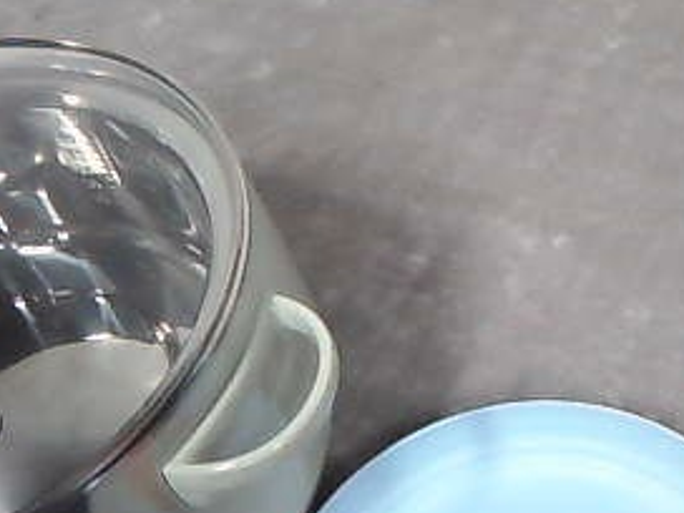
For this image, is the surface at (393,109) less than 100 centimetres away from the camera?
Yes

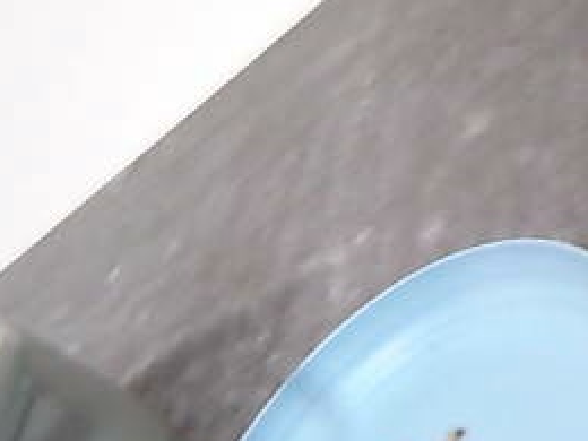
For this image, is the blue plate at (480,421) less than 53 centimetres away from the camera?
Yes

